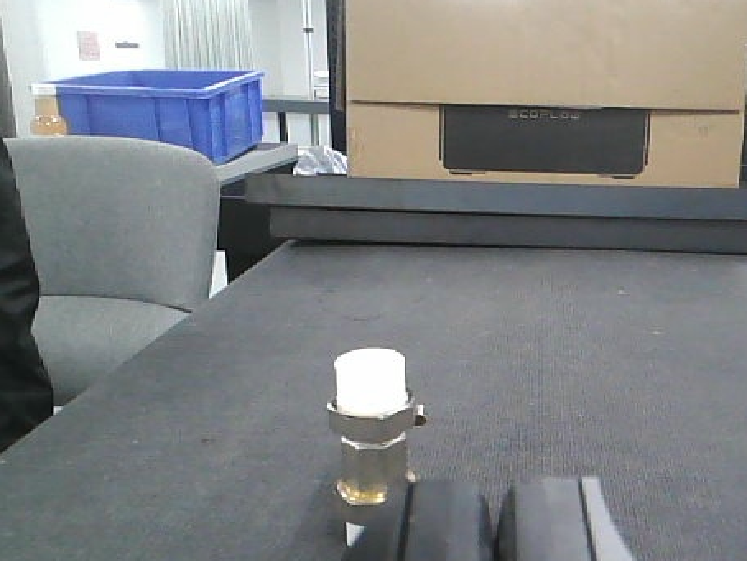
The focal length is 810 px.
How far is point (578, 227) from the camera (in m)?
0.914
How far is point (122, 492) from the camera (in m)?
0.419
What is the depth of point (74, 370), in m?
1.005
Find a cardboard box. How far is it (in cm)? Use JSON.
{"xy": [547, 83], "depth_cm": 87.3}
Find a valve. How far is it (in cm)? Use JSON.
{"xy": [375, 430], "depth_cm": 34.6}
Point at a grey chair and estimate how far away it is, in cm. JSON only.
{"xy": [112, 254], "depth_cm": 107.1}
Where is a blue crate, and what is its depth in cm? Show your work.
Location: (152, 106)
Opposite edges: (61, 116), (260, 116)
Apparent size = 260 - 61 = 199 px
Physical size ≈ 37.0 cm
Depth = focal length × physical size / apparent size = 810 × 37.0 / 199 = 150.6 cm
